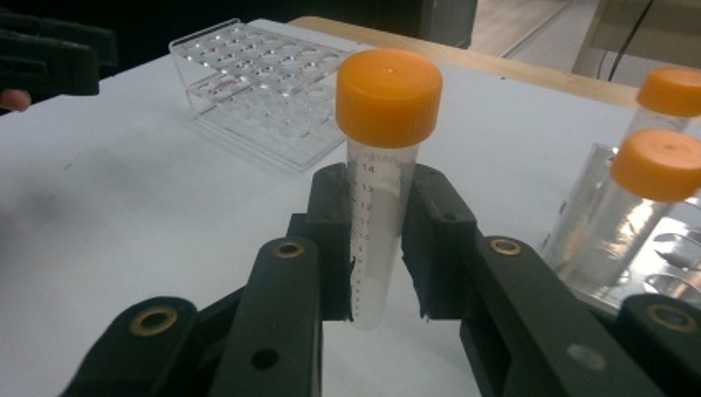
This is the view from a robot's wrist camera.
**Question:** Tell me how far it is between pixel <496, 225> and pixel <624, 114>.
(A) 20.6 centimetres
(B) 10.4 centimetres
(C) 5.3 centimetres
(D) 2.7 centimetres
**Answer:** (A)

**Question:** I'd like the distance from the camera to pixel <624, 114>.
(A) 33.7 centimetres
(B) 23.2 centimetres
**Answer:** (A)

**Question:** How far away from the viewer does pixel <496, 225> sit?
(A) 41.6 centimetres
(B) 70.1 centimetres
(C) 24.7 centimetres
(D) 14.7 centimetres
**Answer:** (C)

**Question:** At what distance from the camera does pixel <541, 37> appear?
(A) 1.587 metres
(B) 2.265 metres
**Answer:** (B)

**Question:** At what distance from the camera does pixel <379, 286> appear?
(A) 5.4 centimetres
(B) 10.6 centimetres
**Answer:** (B)

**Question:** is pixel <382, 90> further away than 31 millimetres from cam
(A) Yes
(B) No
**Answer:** (A)

